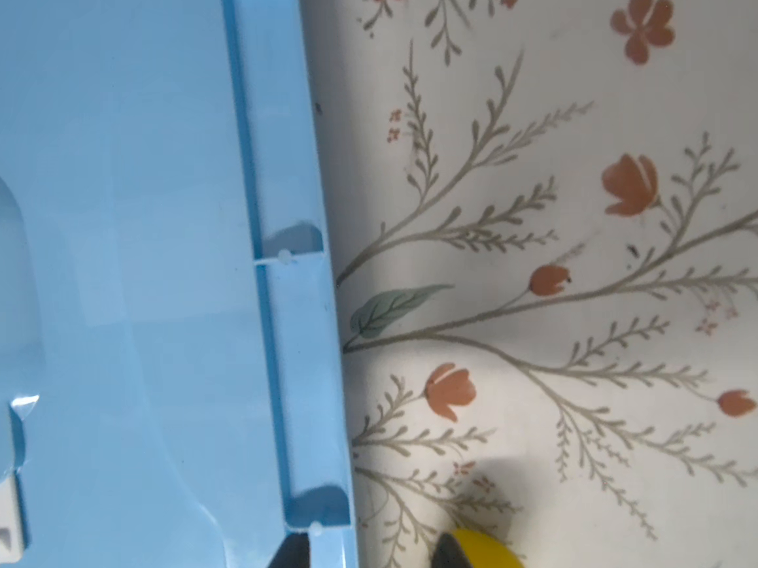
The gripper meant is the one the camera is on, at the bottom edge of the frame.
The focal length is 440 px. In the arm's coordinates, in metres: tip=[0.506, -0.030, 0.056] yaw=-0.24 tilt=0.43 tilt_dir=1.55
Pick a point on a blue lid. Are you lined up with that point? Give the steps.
Blue lid: pixel (71, 263)
Where the gripper would land: (379, 473)
Offset right in the picture ≈ -0.094 m
Offset up in the picture ≈ 0.061 m
Picture right, in the arm's axes = (cos(yaw), sin(yaw)) = (cos(-0.24), sin(-0.24)) = (0.971, -0.238)
Picture up, in the arm's axes = (-sin(yaw), cos(yaw)) = (0.238, 0.971)
Move = offset right · picture right + offset up · picture up = -0.094 · (0.971, -0.238) + 0.061 · (0.238, 0.971) = (-0.077, 0.082) m
New position = tip + move = (0.506, -0.030) + (-0.077, 0.082) = (0.429, 0.052) m
Distance to move = √((-0.077)² + 0.082²) = 0.112 m
Lined up (within 0.02 m)? 0.112 ≥ 0.02, so no
